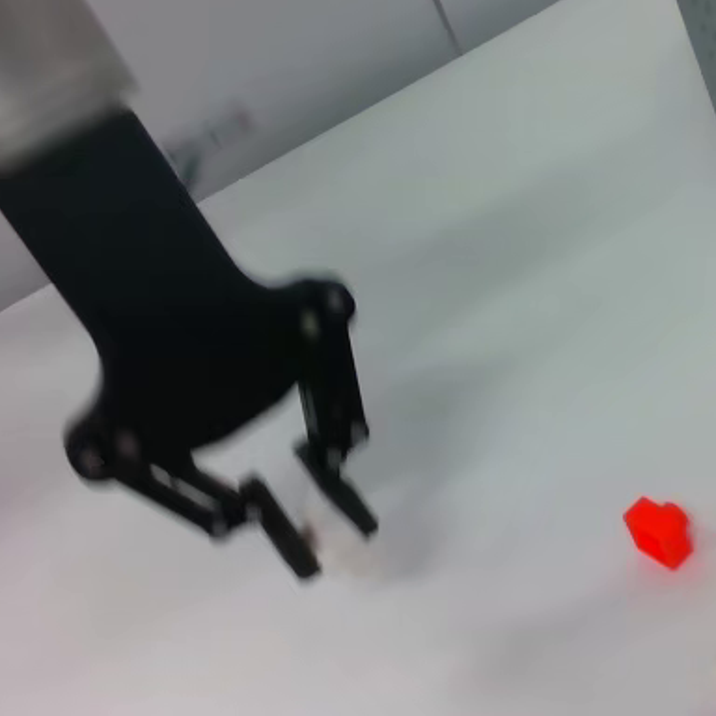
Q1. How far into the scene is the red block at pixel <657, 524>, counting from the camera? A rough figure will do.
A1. 13 in

